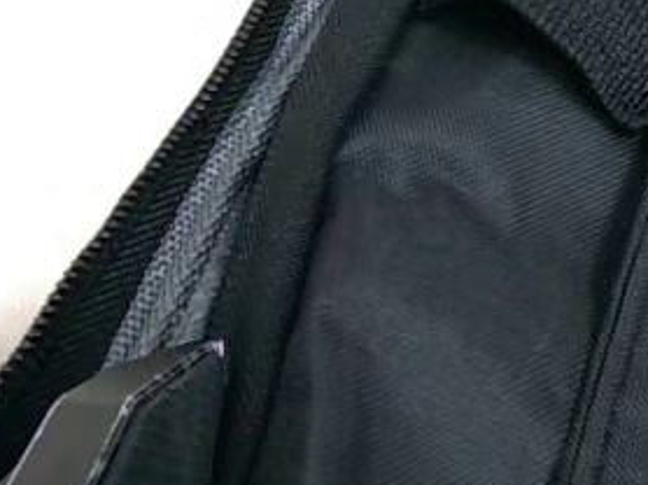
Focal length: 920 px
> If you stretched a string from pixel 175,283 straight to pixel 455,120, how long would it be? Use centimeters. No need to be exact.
Close to 4 centimeters.
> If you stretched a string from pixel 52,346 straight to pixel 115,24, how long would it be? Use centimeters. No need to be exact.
Close to 5 centimeters.
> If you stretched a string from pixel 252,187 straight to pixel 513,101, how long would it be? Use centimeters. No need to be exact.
Close to 4 centimeters.
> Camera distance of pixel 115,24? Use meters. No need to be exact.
I'd say 0.12 meters.
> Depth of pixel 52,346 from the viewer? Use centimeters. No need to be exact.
Close to 9 centimeters.
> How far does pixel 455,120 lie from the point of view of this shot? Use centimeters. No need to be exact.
Around 12 centimeters.
